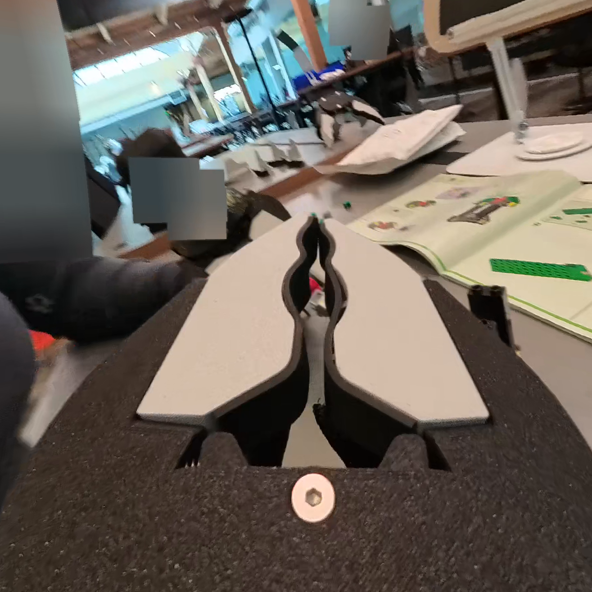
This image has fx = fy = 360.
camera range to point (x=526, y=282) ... 0.25 metres.
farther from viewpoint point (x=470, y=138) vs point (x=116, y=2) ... Point (x=116, y=2).
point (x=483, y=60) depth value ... 1.75 metres.
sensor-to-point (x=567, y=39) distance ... 1.32 metres.
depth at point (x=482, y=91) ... 4.24 metres.
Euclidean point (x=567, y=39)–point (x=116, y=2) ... 4.84 metres.
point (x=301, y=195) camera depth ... 0.66 metres.
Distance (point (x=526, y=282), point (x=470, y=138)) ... 0.43 metres.
